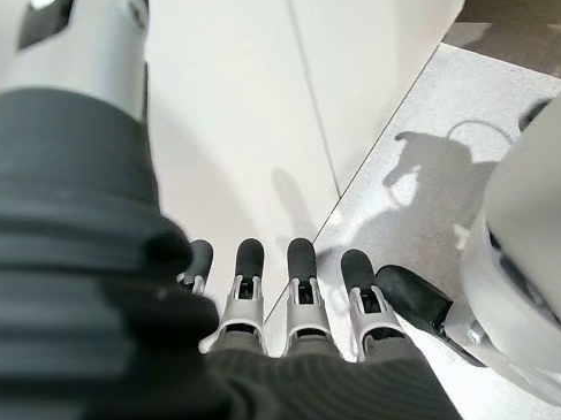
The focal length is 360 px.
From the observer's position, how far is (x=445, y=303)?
1.847ft

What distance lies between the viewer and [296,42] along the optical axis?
0.263 m

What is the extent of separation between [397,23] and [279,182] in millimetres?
243

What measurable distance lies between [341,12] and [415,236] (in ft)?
1.312

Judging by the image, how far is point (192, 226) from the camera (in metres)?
0.270

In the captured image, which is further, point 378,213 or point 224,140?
point 378,213

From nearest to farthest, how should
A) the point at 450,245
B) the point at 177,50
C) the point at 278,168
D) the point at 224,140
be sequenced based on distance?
1. the point at 177,50
2. the point at 224,140
3. the point at 278,168
4. the point at 450,245

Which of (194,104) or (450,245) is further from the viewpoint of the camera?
(450,245)

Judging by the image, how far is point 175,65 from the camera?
18.2cm

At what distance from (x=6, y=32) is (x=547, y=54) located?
79.8cm

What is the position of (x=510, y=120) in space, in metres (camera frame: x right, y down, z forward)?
(0.388, -0.155, 0.622)

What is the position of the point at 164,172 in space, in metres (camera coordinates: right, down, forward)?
(-0.071, -0.024, 0.213)

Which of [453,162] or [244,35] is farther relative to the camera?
[453,162]

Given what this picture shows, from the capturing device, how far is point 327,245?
60.6 cm

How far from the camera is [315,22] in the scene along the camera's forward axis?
272 mm

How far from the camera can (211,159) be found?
247mm

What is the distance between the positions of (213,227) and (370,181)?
39.4cm

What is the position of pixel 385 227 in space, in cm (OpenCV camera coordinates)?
(17.1, 2.6, 60.3)

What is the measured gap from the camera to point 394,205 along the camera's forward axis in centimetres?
61.1

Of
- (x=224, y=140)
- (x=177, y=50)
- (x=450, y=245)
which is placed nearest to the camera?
(x=177, y=50)

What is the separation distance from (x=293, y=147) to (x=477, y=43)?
52.5cm

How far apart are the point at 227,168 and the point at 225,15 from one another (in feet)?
0.361

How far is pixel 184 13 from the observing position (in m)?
0.171
